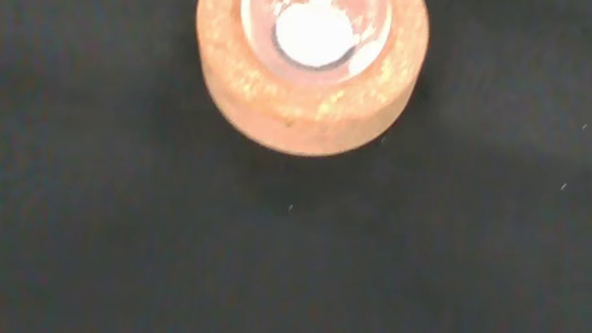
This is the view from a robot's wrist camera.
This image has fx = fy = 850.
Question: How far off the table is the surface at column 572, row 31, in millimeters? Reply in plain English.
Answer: Its height is 0 millimeters.

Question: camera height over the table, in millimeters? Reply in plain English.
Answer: The camera is at 286 millimeters.

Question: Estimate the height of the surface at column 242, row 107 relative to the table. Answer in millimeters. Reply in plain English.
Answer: Its height is 23 millimeters.

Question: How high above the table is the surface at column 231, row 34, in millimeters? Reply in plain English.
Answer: It's 31 millimeters up.

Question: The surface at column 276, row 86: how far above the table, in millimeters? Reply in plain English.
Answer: Its height is 30 millimeters.

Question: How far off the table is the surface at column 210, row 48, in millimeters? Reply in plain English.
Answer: Its height is 29 millimeters.

